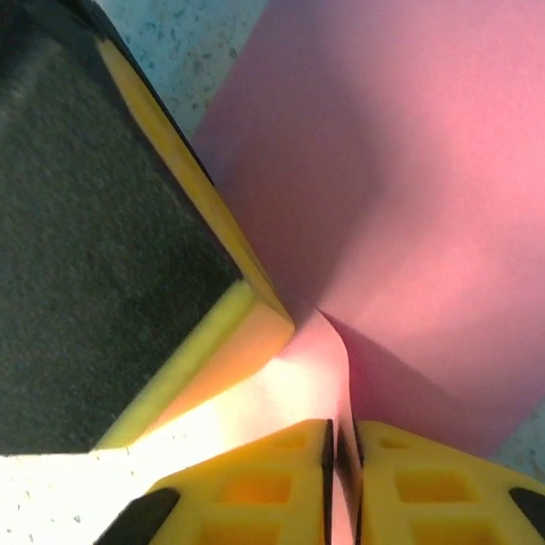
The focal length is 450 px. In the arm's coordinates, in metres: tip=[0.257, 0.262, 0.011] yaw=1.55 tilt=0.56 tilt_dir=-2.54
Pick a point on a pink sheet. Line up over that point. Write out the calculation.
Pink sheet: at (463, 175)
Going straight down, the gripper lands at: (347, 436)
Gap right in the image ≈ 0.025 m
Gap up in the image ≈ 0.054 m
Image right, in the arm's axes = (cos(yaw), sin(yaw)) = (cos(1.55), sin(1.55)) = (0.021, 1.000)
Image up, in the arm's axes = (-sin(yaw), cos(yaw)) = (-1.000, 0.021)
Move = gap right × image right + gap up × image up = 0.025 × (0.021, 1.000) + 0.054 × (-1.000, 0.021) = (-0.053, 0.026) m
Target = tip + move = (0.257, 0.262) + (-0.053, 0.026) = (0.204, 0.288) m
Length of the move = √((-0.053)² + 0.026²) = 0.059 m
Already lined up (within 0.02 m)? 0.059 ≥ 0.02, so no
